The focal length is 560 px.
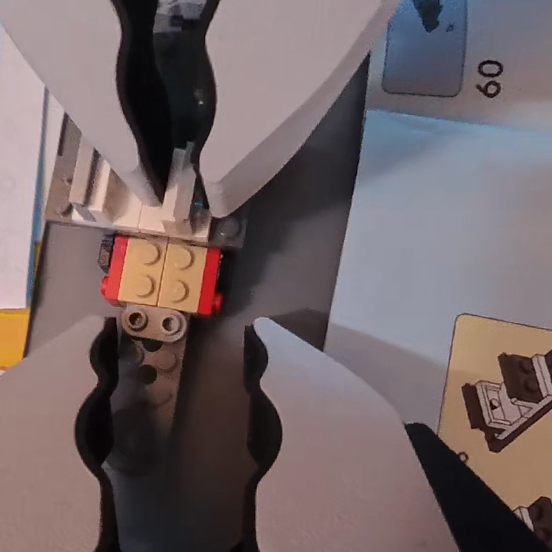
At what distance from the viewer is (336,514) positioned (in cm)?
7.5

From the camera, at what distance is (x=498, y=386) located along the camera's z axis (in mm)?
146

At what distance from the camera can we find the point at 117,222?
12.6cm

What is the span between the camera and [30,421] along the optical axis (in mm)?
86

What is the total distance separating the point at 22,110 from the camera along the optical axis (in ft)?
0.534
